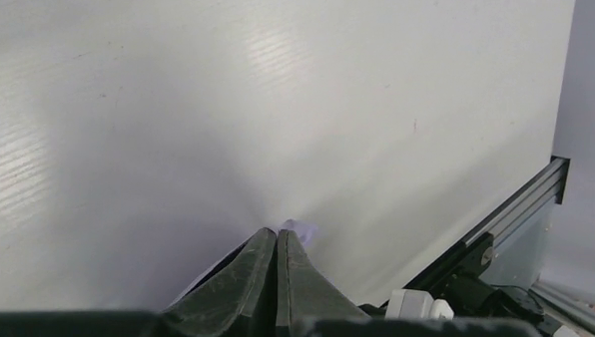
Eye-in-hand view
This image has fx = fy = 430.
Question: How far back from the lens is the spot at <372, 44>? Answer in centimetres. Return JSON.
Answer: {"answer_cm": 36.2}

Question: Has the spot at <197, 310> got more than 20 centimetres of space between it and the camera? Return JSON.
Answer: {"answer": false}

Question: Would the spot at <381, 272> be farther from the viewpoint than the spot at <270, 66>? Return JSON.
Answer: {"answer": true}

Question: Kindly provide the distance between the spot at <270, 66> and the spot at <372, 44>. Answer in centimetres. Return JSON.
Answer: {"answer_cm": 10.2}

